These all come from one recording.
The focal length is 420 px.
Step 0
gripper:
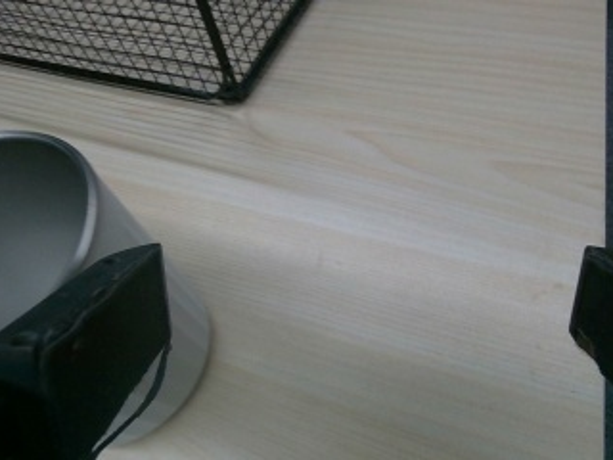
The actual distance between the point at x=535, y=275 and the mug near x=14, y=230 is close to 21.9 centimetres.
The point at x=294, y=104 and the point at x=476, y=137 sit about 11.7 centimetres from each other.
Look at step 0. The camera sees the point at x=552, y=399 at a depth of 16.2 centimetres.
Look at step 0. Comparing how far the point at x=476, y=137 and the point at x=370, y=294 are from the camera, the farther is the point at x=476, y=137.
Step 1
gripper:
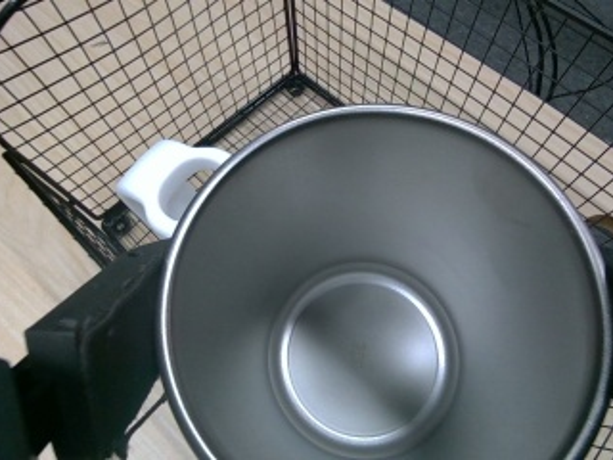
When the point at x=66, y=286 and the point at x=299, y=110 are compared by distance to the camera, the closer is the point at x=66, y=286.
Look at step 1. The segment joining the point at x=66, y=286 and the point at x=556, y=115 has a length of 39.8 centimetres.
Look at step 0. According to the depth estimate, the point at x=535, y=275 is 19.0 centimetres from the camera.
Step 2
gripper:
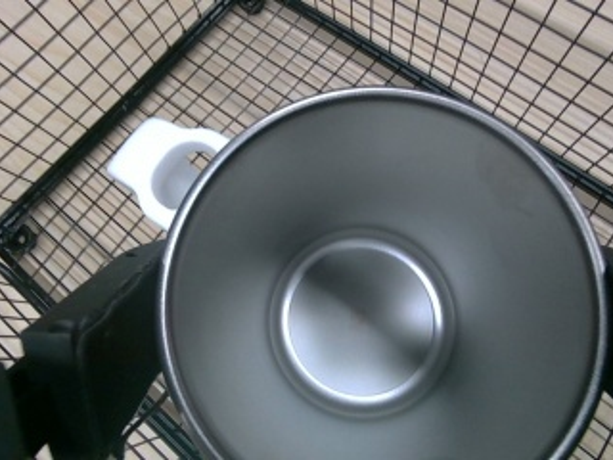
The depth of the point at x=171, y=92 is 23.1 centimetres.
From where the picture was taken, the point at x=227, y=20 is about 23.9 centimetres away.
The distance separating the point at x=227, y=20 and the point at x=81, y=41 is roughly 8.5 centimetres.
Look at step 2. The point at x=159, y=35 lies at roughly 24.0 centimetres from the camera.
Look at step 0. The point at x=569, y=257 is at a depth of 19.1 centimetres.
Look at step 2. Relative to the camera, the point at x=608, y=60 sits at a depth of 15.2 centimetres.
